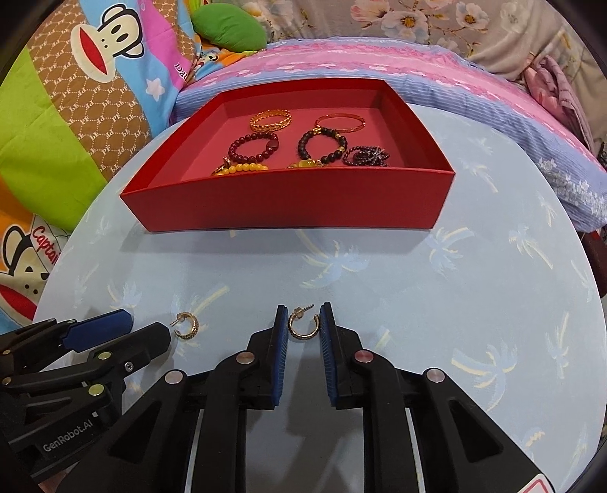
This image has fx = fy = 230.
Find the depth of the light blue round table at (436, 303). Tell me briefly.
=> Depth: 120 mm.
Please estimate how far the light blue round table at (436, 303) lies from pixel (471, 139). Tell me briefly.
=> Straight line: 253 mm.
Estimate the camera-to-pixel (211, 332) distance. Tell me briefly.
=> Somewhere near 127 mm.
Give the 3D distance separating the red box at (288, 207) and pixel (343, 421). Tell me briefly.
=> The distance is about 126 mm.
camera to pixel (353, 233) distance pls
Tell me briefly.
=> Roughly 155 mm.
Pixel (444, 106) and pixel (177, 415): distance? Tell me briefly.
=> It comes to 487 mm.
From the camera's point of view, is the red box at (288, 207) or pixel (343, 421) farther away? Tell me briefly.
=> The red box at (288, 207) is further away.
